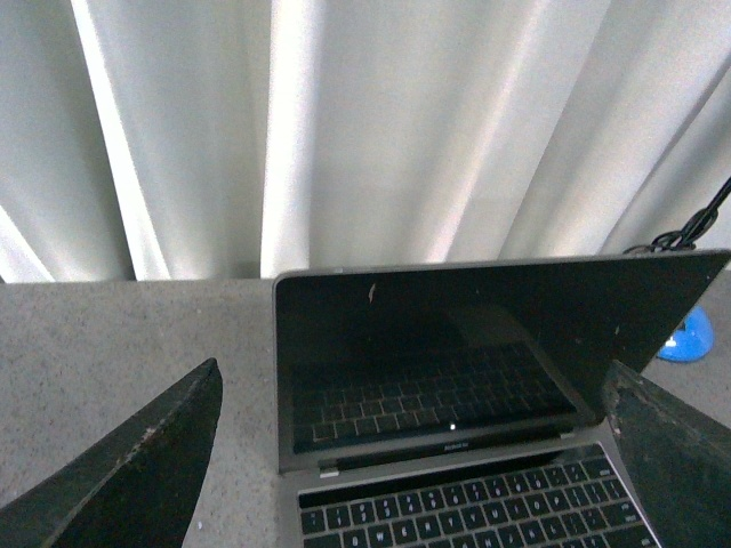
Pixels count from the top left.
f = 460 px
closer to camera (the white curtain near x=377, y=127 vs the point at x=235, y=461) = point at x=235, y=461
